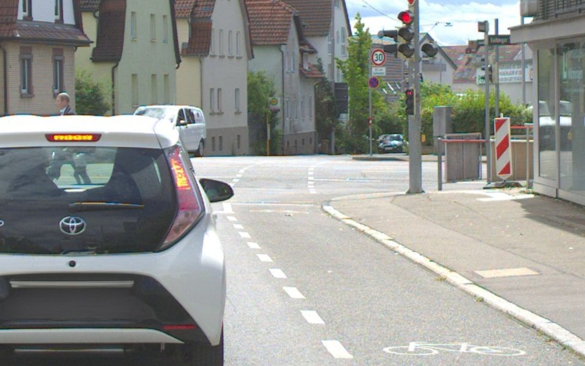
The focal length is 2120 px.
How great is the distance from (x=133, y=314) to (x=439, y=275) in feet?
32.6

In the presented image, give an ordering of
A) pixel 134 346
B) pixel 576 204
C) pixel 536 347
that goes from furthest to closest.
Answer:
pixel 576 204 > pixel 536 347 > pixel 134 346

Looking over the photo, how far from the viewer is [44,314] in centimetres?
1053

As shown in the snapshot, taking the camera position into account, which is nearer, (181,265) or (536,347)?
(181,265)

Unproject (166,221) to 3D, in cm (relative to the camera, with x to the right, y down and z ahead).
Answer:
(-64, 19, 1070)

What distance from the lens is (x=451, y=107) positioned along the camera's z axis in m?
71.6

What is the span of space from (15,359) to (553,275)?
932 cm

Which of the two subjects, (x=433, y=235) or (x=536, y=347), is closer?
(x=536, y=347)

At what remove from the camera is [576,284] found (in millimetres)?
18387

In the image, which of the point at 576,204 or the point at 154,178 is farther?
the point at 576,204

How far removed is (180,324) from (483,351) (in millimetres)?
3758

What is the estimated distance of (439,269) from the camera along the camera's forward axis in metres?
20.9

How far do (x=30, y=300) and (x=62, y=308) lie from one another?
55 cm

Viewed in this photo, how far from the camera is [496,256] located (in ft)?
72.0

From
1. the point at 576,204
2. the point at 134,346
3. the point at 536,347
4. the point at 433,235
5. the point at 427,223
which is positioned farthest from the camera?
the point at 576,204

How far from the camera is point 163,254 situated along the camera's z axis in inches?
419

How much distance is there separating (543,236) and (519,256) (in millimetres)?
3087

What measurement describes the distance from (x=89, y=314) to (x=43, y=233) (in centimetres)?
46

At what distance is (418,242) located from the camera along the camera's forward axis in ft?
81.3

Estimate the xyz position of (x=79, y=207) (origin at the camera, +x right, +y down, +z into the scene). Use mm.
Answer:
(-1076, 121, 10699)

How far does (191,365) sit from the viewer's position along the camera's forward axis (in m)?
10.9

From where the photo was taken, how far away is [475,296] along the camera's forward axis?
1805cm

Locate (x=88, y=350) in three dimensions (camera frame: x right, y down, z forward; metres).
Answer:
(-1.02, 0.83, 10.55)
